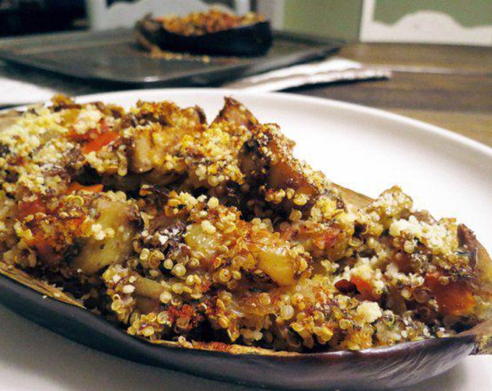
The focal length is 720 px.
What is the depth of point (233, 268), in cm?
43.0
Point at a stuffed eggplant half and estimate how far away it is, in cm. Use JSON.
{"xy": [207, 34], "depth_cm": 88.3}
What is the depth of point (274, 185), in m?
0.457
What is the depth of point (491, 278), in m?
0.440
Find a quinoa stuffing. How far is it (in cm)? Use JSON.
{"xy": [207, 22], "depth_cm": 91.0}
